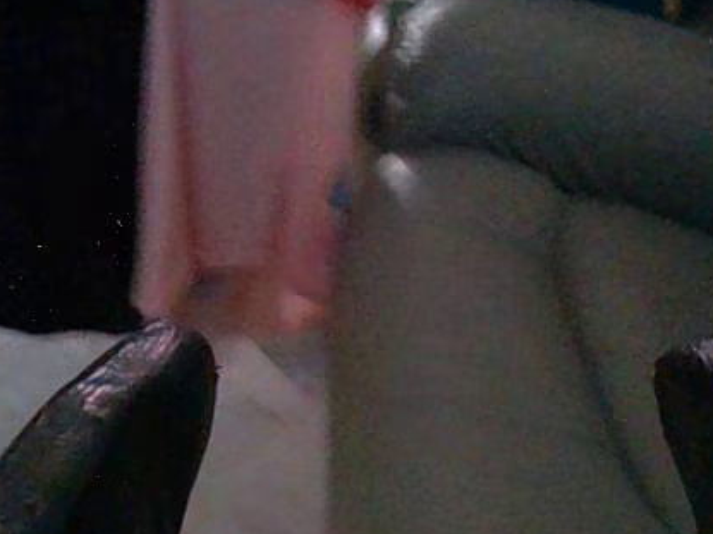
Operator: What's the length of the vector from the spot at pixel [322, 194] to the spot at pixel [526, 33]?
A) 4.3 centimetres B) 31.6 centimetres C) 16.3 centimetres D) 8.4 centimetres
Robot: B
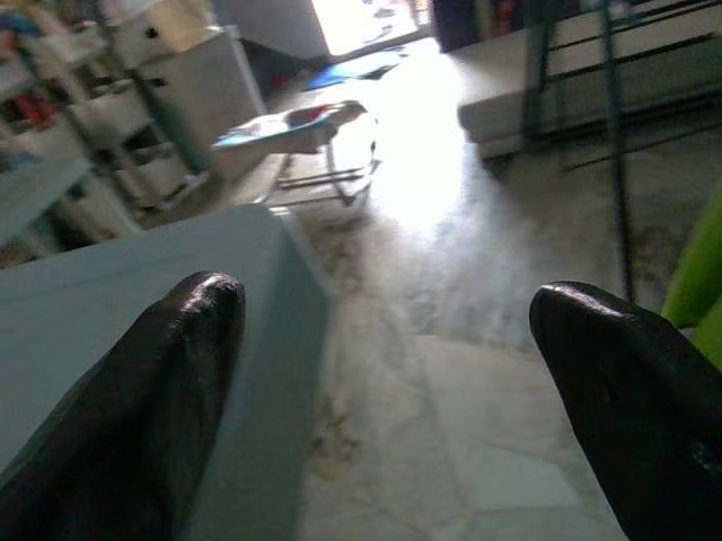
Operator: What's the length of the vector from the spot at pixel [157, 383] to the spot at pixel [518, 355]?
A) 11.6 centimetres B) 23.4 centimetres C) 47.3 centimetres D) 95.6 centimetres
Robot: D
